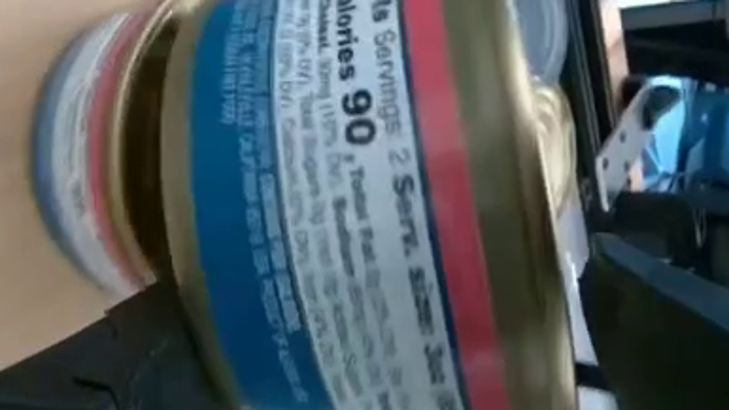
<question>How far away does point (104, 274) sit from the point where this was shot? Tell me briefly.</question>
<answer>Somewhere near 12.9 centimeters.</answer>
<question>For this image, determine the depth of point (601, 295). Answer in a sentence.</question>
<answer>I'd say 9.8 centimeters.</answer>
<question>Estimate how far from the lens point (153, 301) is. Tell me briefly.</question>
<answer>7.9 centimeters.</answer>
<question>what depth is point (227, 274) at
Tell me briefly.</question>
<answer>Looks like 7.8 centimeters.</answer>
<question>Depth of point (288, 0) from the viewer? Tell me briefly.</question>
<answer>Roughly 8.4 centimeters.</answer>
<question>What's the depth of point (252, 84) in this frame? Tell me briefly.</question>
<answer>Roughly 7.9 centimeters from the viewpoint.</answer>
